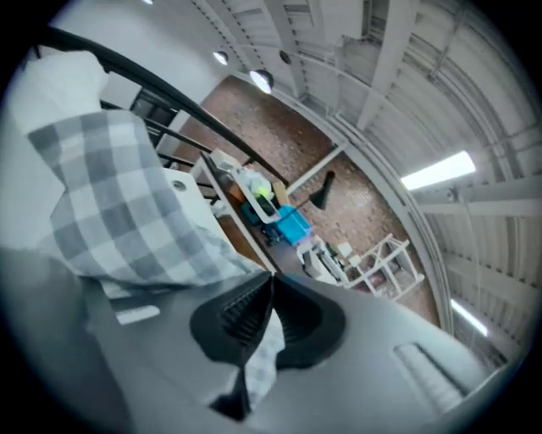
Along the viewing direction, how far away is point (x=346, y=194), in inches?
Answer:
Close to 95.0 inches.
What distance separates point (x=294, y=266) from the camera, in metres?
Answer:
The camera is 0.723 metres from point (x=294, y=266).
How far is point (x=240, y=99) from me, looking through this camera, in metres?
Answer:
3.411 metres, roughly.
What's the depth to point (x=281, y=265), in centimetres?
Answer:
62.0 centimetres or so.
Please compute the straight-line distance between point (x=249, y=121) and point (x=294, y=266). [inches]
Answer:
Approximately 155.9 inches.
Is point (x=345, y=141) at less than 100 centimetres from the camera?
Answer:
Nope.
